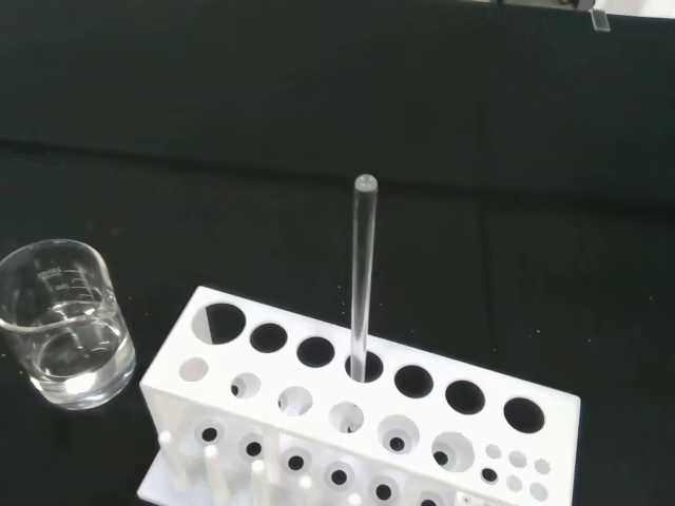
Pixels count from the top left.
Question: I'd like the distance from the camera to the point at (41, 436). Round it.
Answer: Approx. 41 cm

Question: quick q: the point at (465, 235) under 30 cm from the cam? Write 1 for yes and 0 for no.
Answer: 0

Question: Identify the one closer to the camera: the point at (283, 185) or the point at (482, 472).
Answer: The point at (482, 472)

Question: Which is the closer of the two, the point at (496, 491) or the point at (518, 123)?
Answer: The point at (496, 491)

Question: Estimate how far from the lens the point at (166, 308) is. Round it.
Answer: Approx. 48 cm

Question: Not the pixel distance, the real one: how far is the point at (465, 235) from the point at (518, 123)? Round it.
Answer: Approx. 17 cm

